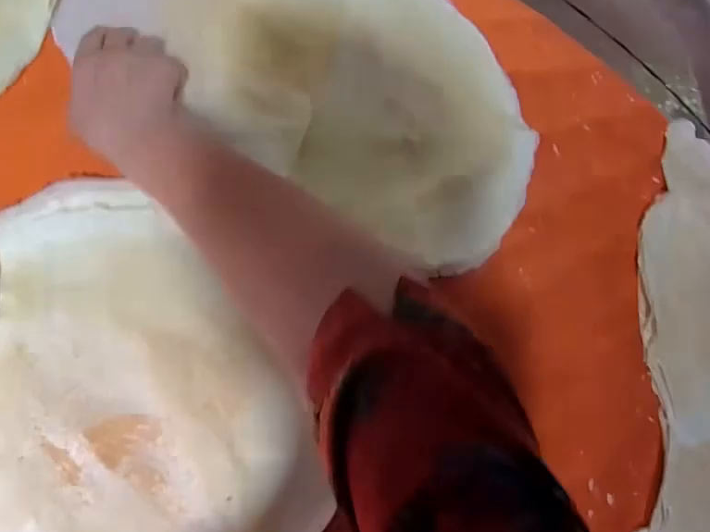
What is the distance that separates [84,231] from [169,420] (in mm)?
171

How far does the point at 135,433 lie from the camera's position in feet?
1.345

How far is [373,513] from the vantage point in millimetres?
215

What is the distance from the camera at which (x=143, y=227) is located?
1.488 feet

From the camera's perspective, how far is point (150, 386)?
1.400 ft

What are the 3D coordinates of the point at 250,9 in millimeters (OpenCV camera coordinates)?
(-88, -268, 547)

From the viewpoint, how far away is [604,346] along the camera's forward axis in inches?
28.89

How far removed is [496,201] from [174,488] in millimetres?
455

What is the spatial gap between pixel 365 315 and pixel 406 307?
18 mm

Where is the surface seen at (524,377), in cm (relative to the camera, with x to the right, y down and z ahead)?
(21.1, 12.1, 65.6)

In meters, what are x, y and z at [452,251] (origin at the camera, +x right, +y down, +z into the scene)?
(0.103, -0.017, 0.585)

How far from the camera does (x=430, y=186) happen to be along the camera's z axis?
1.964 ft

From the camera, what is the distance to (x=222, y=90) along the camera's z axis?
1.636ft

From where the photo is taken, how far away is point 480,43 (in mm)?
705

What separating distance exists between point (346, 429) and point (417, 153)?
1.392 feet

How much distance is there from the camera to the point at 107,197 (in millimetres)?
440
